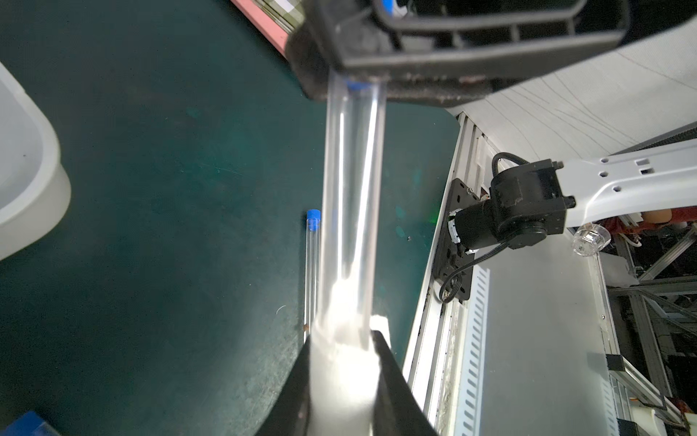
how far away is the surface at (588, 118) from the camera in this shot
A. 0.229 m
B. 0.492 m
B.

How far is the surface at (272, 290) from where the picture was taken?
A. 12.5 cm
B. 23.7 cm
B.

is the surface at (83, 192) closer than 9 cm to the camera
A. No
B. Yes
A.

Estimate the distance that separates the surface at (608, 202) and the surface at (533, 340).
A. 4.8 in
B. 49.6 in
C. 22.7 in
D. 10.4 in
D.

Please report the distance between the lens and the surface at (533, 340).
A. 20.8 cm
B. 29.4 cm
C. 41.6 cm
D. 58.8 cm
C.

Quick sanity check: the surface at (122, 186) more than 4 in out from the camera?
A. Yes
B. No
A.

